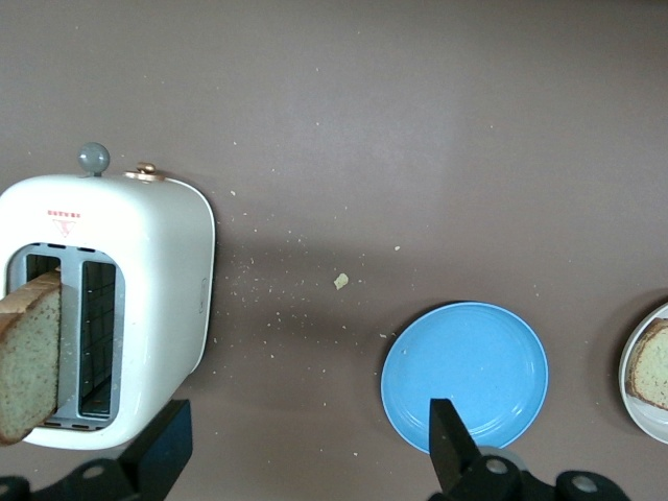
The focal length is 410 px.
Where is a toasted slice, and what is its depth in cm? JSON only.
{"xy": [28, 310], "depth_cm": 27.7}
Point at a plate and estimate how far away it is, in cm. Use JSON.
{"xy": [472, 354], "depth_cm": 48.9}
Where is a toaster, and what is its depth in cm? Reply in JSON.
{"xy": [128, 239], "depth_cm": 30.1}
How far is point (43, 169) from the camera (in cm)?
44.5
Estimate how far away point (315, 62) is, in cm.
43.4
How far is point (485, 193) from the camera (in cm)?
46.2
